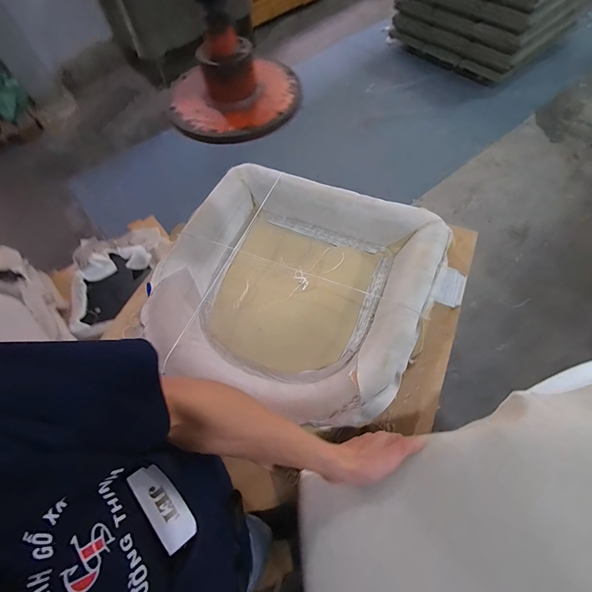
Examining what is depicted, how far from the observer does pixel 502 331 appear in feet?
5.80

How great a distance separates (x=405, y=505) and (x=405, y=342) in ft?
0.89

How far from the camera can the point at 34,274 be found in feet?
6.16

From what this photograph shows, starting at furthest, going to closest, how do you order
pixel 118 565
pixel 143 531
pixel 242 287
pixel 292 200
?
pixel 292 200
pixel 242 287
pixel 143 531
pixel 118 565

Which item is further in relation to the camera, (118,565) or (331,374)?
(331,374)

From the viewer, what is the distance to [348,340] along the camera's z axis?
679 mm

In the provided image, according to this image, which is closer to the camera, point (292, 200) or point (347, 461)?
point (347, 461)

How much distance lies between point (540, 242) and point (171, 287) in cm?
226.5

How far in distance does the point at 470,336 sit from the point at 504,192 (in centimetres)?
102.5

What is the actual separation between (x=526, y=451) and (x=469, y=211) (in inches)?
81.15

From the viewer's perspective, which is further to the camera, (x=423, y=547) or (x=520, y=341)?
(x=520, y=341)

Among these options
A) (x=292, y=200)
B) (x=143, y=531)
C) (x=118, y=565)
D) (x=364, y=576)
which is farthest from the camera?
(x=292, y=200)

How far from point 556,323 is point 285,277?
1830 mm

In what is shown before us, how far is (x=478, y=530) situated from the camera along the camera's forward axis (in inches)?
15.15

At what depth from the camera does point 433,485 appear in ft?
1.32

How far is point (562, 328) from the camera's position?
5.792ft

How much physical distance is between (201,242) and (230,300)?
0.15 meters

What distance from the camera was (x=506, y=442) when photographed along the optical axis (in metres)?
0.40

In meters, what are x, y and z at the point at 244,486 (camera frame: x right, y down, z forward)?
(-0.196, 0.723, 1.204)

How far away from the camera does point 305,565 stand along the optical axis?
40.5 cm

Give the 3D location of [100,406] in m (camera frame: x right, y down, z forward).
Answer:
(-0.151, 0.085, 0.245)

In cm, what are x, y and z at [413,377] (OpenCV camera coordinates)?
(24.0, 16.6, 64.9)

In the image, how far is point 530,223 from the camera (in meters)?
2.03
